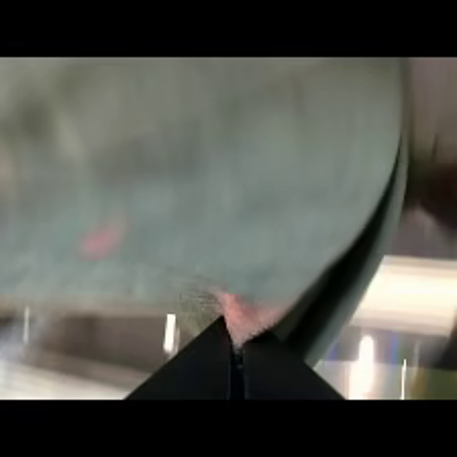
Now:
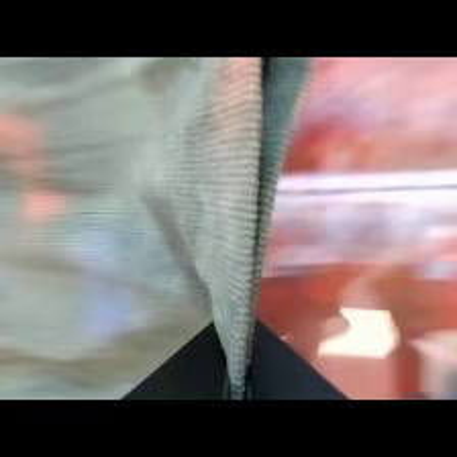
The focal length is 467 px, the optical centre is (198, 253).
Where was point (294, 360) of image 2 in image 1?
on the gripper
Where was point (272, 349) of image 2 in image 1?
on the gripper
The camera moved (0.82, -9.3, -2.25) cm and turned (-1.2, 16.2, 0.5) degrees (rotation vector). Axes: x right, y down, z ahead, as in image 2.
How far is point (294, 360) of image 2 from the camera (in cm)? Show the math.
Same point in image 1: it moves with the camera, so can't triangulate
Depth ≈ 12.3 cm
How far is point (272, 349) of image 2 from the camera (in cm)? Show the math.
Same point in image 1: it moves with the camera, so can't triangulate
Depth ≈ 13.0 cm
